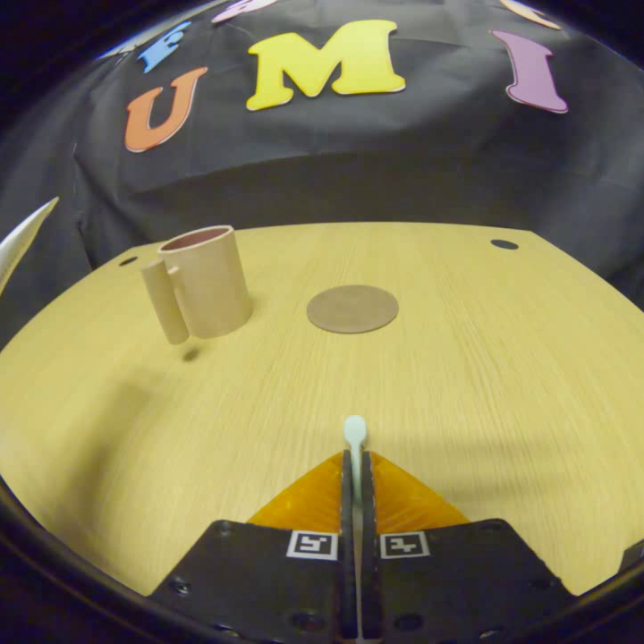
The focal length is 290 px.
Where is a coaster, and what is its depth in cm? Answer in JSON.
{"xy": [351, 309], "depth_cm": 29.4}
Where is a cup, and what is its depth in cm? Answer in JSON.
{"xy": [191, 278], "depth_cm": 22.0}
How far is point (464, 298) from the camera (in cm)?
30.9
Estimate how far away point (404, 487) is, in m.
0.104
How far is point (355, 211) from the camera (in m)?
0.588
